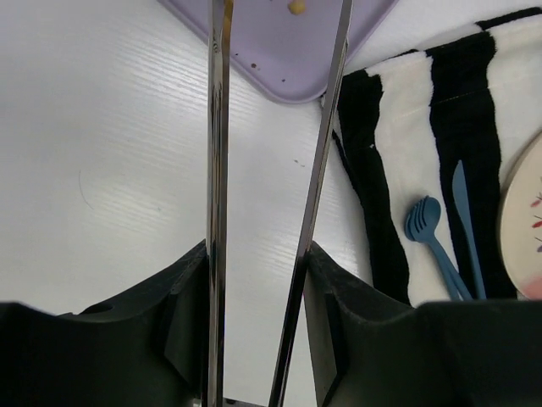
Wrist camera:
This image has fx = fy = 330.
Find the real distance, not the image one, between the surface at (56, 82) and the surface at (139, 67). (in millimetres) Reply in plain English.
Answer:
Measured in 3D, the distance from the surface at (56, 82) to the surface at (139, 67) is 61 mm.
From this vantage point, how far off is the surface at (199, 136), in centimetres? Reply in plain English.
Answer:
The surface at (199, 136) has a depth from the camera of 26.5 cm.
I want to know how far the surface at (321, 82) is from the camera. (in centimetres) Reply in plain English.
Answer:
The camera sees the surface at (321, 82) at a depth of 26.7 cm.
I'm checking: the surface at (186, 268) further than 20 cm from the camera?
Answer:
No
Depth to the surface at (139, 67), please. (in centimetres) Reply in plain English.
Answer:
The surface at (139, 67) has a depth from the camera of 24.8 cm.
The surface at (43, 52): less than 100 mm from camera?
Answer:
No
